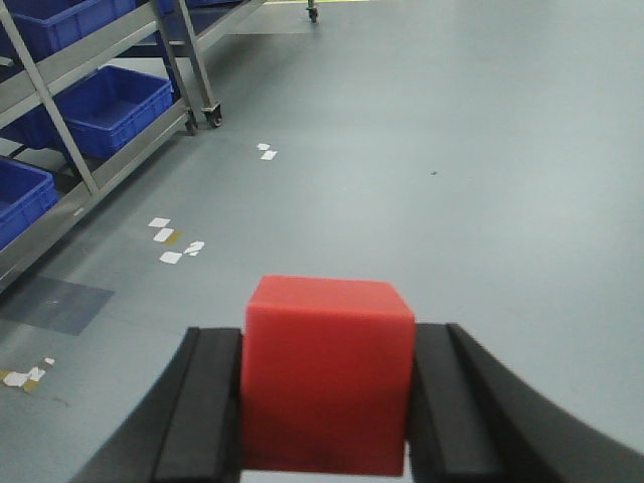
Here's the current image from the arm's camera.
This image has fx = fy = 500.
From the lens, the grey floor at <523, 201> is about 5.1 ft away.
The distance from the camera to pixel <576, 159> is 5.6 ft.
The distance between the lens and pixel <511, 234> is 4.8 ft.
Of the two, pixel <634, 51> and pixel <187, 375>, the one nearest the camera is pixel <187, 375>.
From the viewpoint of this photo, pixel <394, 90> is 7.6 ft away.
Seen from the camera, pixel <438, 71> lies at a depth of 7.9 ft.
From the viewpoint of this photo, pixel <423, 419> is 0.3 ft away.
